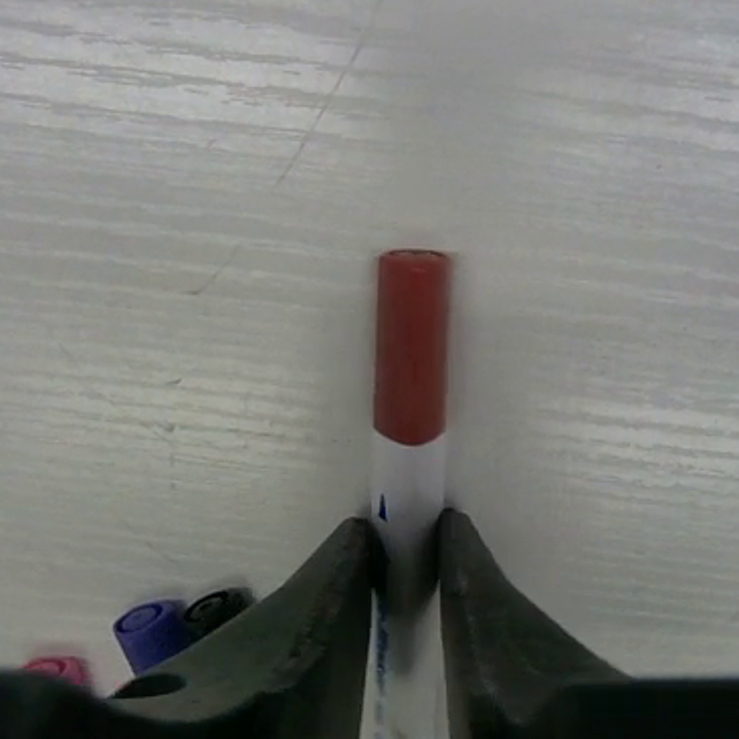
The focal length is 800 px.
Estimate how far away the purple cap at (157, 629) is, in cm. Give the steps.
True span ≈ 1.3 cm
Opposite edges: (121, 649), (183, 615)
Span in pixels = √((183 - 121)² + (649 - 615)²) = 71 px
Depth = focal length × true span / span in pixels = 800 × 1.3 / 71 = 14.6 cm
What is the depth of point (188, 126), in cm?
12.3
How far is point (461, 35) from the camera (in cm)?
11.8
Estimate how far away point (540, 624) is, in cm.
9.3
